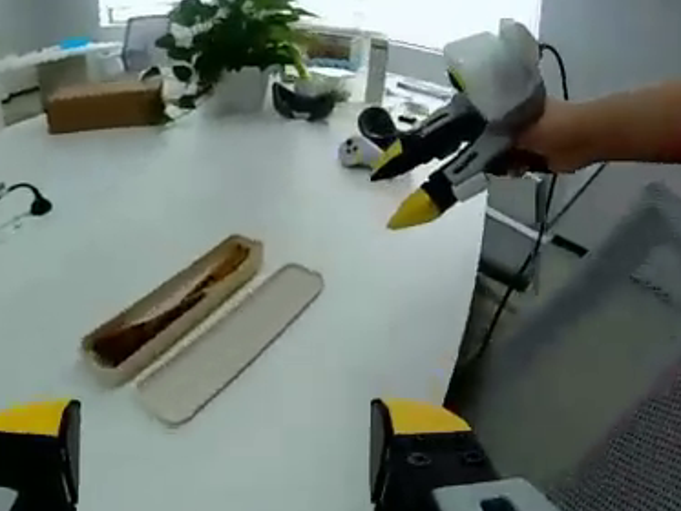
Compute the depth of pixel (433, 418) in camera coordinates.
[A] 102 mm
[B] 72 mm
A

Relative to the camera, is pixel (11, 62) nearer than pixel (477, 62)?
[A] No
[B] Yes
A

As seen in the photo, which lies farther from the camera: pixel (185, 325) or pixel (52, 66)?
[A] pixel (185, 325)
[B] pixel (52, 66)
B

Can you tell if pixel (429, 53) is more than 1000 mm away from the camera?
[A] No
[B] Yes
B

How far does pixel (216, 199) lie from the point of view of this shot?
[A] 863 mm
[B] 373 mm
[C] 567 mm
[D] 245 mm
C

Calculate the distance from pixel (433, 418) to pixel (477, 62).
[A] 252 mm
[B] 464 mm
A

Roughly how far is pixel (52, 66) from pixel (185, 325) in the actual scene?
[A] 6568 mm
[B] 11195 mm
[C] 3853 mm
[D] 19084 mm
C

